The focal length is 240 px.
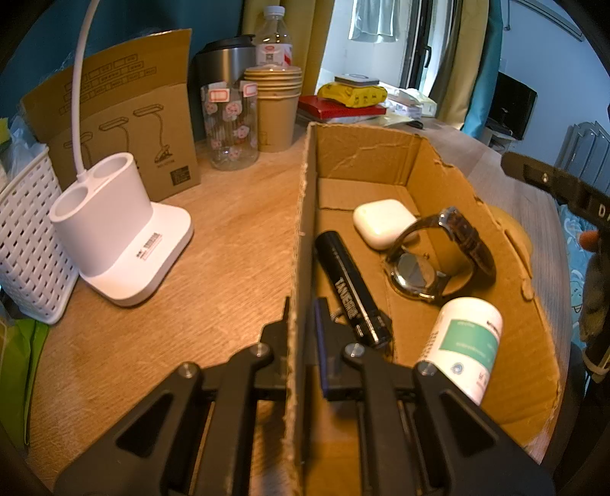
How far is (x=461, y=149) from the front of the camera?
390mm

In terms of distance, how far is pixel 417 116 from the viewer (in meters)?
0.49

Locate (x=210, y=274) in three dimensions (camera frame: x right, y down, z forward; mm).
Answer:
(-67, 21, 161)

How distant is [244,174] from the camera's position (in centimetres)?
25.8

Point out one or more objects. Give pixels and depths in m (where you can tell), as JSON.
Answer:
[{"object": "lamp carton", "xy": [126, 115], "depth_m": 0.138}, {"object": "green label", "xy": [467, 343], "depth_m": 0.079}, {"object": "wristwatch", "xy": [411, 273], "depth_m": 0.155}, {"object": "glass jar", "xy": [229, 126]}, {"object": "white earbud case", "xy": [381, 223], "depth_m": 0.173}, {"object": "black tube", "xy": [349, 286], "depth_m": 0.136}]

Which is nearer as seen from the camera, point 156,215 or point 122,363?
point 122,363

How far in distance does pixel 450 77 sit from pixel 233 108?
3.776ft

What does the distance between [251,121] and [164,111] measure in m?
0.10

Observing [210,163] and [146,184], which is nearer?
[146,184]

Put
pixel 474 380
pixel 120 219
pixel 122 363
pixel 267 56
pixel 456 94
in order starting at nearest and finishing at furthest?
pixel 474 380 → pixel 122 363 → pixel 120 219 → pixel 267 56 → pixel 456 94

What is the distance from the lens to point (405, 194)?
0.768ft

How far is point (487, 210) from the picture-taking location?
12.1 cm

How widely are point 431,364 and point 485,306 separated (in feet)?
0.18

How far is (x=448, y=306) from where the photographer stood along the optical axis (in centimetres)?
10.4

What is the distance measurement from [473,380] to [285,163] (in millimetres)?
281

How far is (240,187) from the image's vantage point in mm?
239

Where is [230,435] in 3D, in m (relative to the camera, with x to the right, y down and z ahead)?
(-0.018, 0.048, 0.043)

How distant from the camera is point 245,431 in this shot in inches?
1.81
